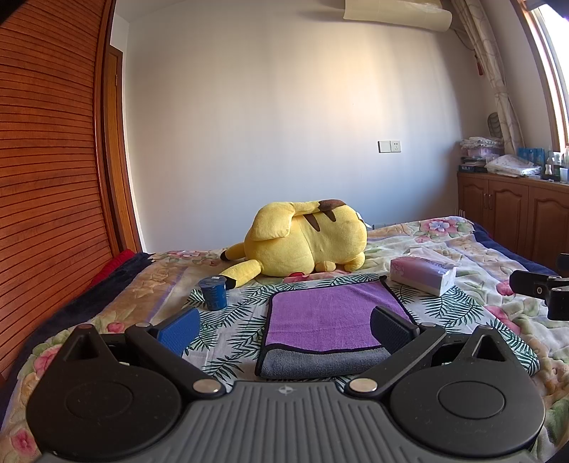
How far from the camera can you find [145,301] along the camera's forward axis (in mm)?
636

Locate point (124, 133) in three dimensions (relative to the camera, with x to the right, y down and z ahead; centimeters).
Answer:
(-123.6, -85.8, 159.6)

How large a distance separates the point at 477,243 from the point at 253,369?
953 millimetres

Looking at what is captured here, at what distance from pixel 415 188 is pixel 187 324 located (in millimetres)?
1964

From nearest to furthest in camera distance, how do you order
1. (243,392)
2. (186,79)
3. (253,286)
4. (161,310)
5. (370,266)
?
1. (243,392)
2. (161,310)
3. (253,286)
4. (370,266)
5. (186,79)

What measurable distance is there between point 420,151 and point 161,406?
2044 millimetres

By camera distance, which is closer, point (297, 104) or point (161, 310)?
point (161, 310)

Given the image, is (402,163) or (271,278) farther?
(402,163)

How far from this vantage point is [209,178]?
1747mm

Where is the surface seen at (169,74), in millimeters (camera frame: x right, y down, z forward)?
(-868, -1265, 1511)

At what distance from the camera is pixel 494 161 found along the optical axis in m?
1.28

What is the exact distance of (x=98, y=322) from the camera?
0.50 m

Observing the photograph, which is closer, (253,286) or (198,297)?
(198,297)

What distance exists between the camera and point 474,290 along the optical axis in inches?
21.46

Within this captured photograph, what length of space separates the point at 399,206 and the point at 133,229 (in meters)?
1.97

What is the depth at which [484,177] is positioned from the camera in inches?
54.27

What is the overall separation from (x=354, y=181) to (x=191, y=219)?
1.19 meters

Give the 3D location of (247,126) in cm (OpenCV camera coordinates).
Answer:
(-26.9, -81.3, 165.1)

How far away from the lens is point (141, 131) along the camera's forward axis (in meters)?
1.63

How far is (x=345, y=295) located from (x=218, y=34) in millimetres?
1967

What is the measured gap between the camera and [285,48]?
148.2 cm

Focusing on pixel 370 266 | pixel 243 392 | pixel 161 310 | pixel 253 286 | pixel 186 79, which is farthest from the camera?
pixel 186 79

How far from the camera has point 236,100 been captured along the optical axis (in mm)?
1596
